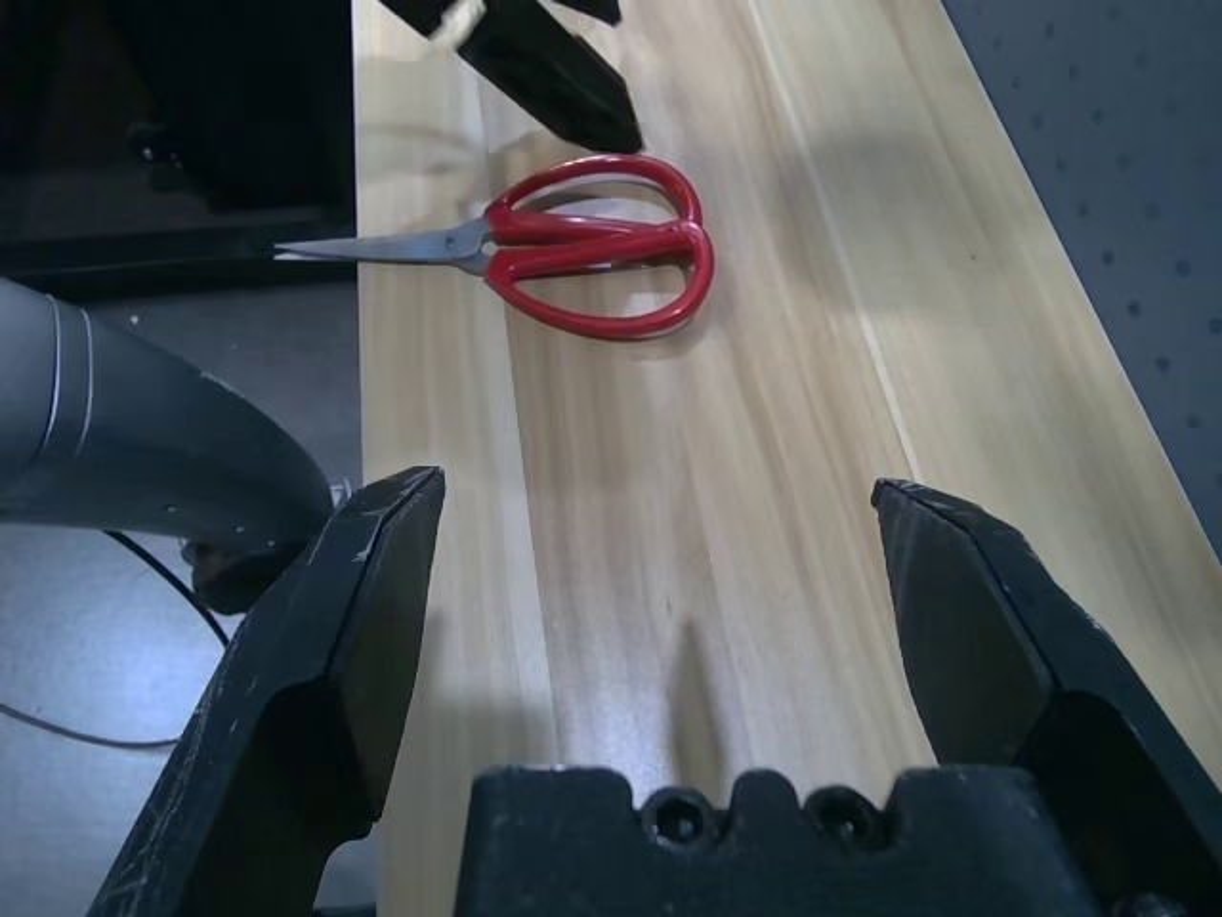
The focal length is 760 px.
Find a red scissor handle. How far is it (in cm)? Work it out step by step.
Location: (575, 243)
Edge pixels: (527, 247), (711, 247)
Size in the image = 711 - 527 = 184 px
Physical size: about 7.1 cm
Distance from the camera = focal length * physical size / size in the image = 760 * 7.1 / 184 = 29.3 cm
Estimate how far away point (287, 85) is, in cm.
84.3
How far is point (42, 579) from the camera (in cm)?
79.6
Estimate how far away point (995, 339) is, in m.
0.29
